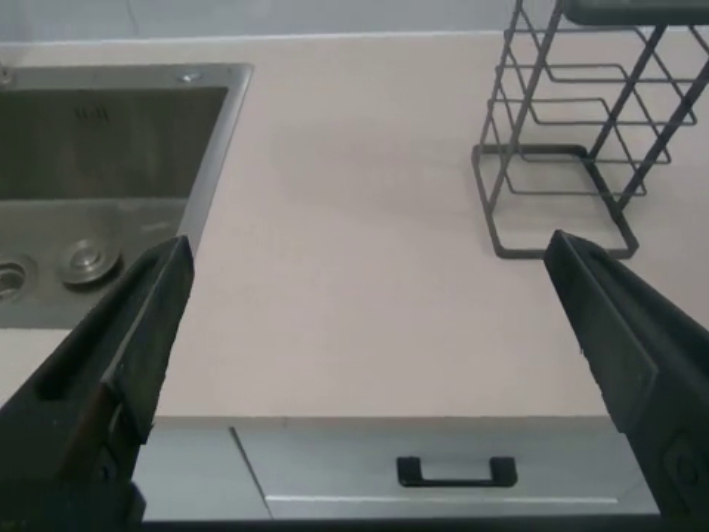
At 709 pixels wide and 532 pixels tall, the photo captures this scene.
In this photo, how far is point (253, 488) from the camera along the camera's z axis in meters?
0.462

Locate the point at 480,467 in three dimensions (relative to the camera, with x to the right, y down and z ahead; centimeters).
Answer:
(11.0, 17.6, 42.0)

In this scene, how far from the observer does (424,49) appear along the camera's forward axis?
68.8 centimetres

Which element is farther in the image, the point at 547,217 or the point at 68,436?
the point at 547,217

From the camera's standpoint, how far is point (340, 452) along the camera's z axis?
38.7cm

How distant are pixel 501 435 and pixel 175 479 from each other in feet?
0.972

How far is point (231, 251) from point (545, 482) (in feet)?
1.231

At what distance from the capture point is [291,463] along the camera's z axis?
0.404m

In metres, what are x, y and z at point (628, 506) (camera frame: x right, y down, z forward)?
(0.302, 0.266, 0.533)

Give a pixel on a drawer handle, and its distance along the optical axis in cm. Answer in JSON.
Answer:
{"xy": [457, 482], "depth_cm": 42.2}

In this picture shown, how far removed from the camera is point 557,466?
0.434m

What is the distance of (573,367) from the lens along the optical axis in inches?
13.25

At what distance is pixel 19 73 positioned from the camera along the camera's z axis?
0.639 m

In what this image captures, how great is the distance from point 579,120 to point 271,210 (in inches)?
14.94

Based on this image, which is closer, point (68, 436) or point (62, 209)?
point (68, 436)

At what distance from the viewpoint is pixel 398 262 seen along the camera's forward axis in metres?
0.399

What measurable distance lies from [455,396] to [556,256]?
0.695 ft

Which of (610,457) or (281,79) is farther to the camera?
(281,79)
